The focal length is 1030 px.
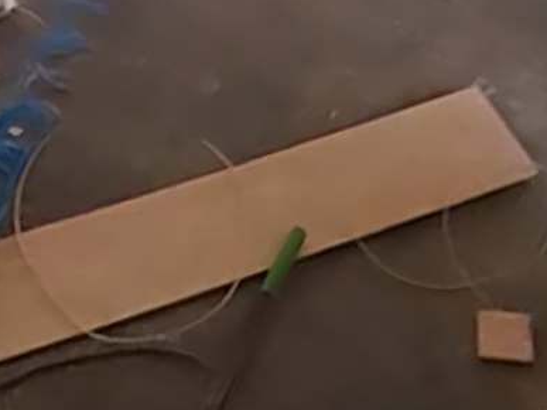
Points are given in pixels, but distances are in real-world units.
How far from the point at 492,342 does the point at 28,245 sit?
649mm

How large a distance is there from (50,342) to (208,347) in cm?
20.8

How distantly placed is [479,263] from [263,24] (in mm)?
591

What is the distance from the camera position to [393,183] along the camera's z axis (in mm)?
1520

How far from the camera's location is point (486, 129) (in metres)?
1.625

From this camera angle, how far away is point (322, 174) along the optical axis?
60.50 inches

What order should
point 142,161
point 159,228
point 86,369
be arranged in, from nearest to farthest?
point 86,369 < point 159,228 < point 142,161

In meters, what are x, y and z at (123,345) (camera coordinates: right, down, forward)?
(-0.198, 0.185, 1.363)

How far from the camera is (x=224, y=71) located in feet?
5.638

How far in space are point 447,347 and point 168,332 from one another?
0.371 meters

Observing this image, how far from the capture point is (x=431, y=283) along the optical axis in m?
1.457

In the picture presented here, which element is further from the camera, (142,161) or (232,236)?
(142,161)

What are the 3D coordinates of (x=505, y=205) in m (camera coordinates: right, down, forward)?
(0.342, 0.000, 1.550)

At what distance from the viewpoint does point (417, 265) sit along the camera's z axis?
4.806 feet

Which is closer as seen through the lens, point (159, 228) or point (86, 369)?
point (86, 369)

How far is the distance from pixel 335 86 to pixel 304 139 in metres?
0.123

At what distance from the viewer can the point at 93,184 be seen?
165.2 centimetres

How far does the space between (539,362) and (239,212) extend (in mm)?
455

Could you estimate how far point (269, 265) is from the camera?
1.429 metres

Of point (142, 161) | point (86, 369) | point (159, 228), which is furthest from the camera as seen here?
point (142, 161)

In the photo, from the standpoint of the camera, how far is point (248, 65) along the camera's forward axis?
171.6 centimetres

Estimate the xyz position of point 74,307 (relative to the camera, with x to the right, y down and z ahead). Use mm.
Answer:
(-269, 138, 1390)

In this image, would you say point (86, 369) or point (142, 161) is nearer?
point (86, 369)
